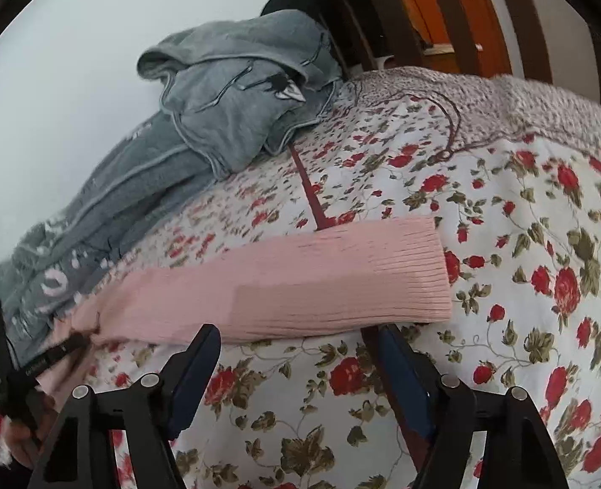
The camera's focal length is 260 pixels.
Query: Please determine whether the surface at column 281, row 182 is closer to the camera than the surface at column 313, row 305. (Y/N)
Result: N.
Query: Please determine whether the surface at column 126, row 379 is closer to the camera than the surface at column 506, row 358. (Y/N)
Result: N.
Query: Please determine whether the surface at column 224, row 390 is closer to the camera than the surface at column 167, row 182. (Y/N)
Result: Y.
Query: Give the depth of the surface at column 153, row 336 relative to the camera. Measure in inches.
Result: About 6.9 inches.
